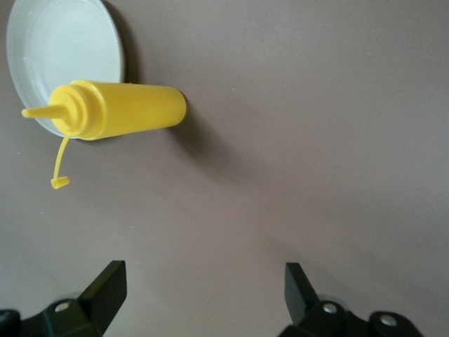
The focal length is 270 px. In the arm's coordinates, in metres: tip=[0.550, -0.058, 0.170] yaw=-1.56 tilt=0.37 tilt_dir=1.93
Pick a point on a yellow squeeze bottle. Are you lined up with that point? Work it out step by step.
Yellow squeeze bottle: at (89, 110)
Going straight down, the gripper lands at: (265, 187)
Error right in the image ≈ -0.104 m
Error up in the image ≈ 0.093 m
Image right, in the arm's axes = (cos(yaw), sin(yaw)) = (cos(-1.56), sin(-1.56)) = (0.011, -1.000)
Image up, in the arm's axes = (-sin(yaw), cos(yaw)) = (1.000, 0.011)
Move = error right × image right + error up × image up = -0.104 × (0.011, -1.000) + 0.093 × (1.000, 0.011) = (0.092, 0.105) m
New position = tip + move = (0.550, -0.058) + (0.092, 0.105) = (0.642, 0.047) m
Length of the move = √(0.092² + 0.105²) = 0.140 m
Lined up (within 0.02 m)? 0.140 ≥ 0.02, so no
